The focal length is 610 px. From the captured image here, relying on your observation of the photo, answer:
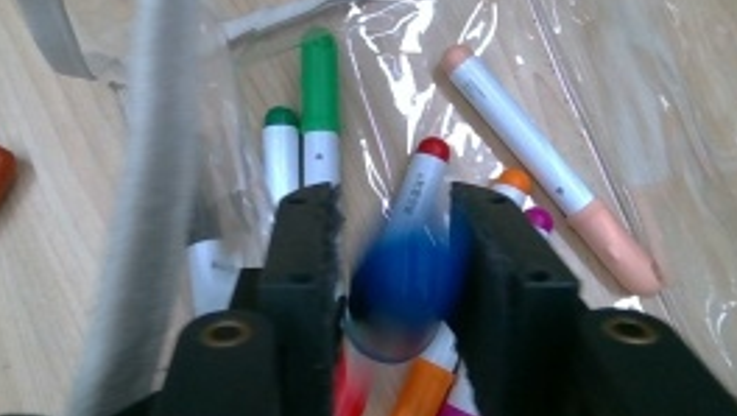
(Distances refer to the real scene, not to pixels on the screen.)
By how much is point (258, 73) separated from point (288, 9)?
3.2cm

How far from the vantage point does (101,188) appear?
25.0 cm

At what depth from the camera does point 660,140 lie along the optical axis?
0.932ft

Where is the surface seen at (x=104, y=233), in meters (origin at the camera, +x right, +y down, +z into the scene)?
(-0.110, 0.010, 0.247)

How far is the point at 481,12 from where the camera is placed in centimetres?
28.4

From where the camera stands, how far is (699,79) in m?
0.292

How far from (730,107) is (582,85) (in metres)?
0.072

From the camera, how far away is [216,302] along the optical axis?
0.237 meters

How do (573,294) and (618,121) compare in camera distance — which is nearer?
(573,294)

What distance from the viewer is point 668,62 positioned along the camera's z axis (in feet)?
0.955

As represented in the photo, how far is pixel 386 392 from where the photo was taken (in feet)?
0.821

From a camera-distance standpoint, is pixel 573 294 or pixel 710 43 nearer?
pixel 573 294

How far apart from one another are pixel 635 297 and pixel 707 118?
0.093m

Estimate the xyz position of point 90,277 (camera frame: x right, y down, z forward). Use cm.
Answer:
(-11.4, 2.9, 24.4)

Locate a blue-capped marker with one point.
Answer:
(406,280)

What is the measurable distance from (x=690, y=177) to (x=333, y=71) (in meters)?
0.170

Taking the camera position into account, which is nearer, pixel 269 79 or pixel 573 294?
pixel 573 294

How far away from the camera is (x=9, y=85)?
25.2 centimetres
